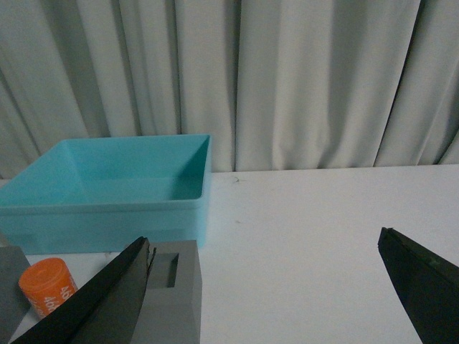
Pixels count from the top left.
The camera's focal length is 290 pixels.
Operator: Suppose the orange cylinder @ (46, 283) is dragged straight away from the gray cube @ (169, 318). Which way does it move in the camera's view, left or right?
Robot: left
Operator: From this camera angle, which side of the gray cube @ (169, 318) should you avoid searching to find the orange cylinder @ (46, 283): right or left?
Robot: right
